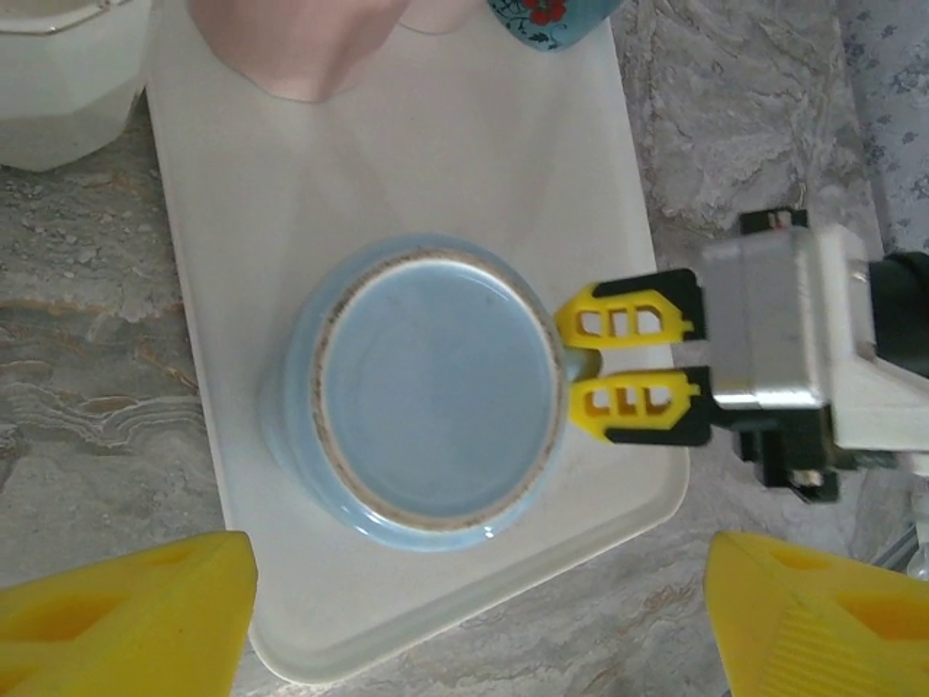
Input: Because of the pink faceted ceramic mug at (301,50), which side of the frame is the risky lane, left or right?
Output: left
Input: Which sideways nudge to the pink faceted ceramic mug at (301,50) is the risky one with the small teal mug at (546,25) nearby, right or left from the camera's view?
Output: right
